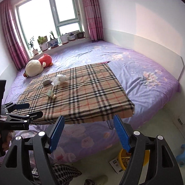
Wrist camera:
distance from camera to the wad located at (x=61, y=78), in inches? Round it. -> About 16 in.
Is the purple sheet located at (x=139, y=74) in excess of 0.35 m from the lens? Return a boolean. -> True
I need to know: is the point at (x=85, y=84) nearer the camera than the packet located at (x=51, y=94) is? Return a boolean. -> False
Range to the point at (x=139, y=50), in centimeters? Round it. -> About 107 cm.
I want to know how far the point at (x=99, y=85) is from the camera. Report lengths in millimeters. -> About 365 mm.
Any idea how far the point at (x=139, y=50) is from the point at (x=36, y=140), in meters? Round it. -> About 1.43 m.
